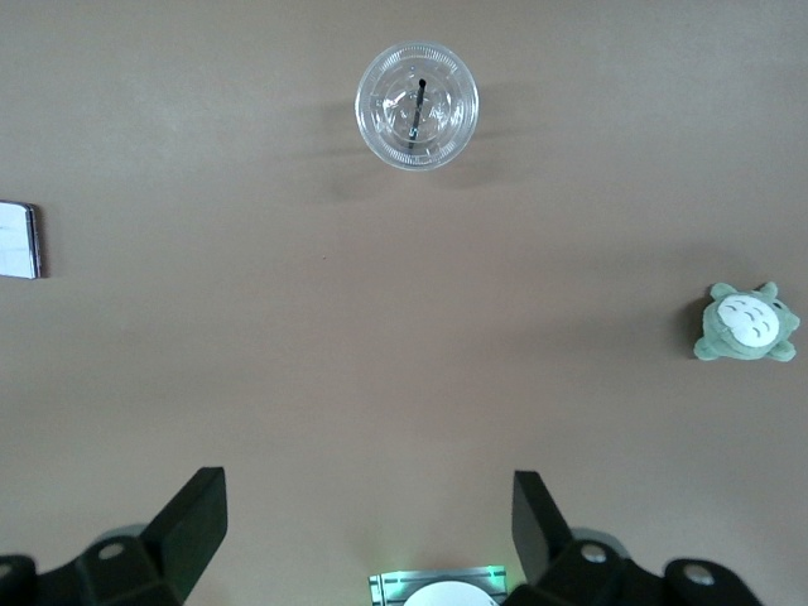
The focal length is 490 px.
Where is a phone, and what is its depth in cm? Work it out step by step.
Position in the image: (19, 239)
Edges: (20, 203), (20, 278)
Apparent size = 278 - 203 = 75 px
True size ≈ 8.7 cm
Distance = focal length * true size / apparent size = 490 * 8.7 / 75 = 56.8 cm
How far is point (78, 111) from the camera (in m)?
0.525
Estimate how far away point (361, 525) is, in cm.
67.5
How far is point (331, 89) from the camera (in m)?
0.519
